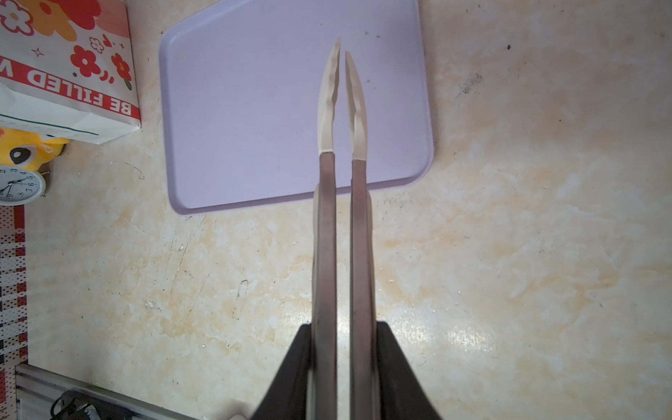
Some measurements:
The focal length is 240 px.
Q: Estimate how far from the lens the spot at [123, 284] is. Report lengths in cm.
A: Approx. 43.3 cm
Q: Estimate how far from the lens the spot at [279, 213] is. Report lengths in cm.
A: Approx. 31.5 cm
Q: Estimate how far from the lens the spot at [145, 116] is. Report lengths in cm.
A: Approx. 40.3 cm
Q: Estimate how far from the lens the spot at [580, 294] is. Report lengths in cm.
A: Approx. 20.7 cm
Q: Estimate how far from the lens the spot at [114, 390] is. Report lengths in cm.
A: Approx. 44.6 cm
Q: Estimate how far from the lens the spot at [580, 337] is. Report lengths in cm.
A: Approx. 20.8 cm
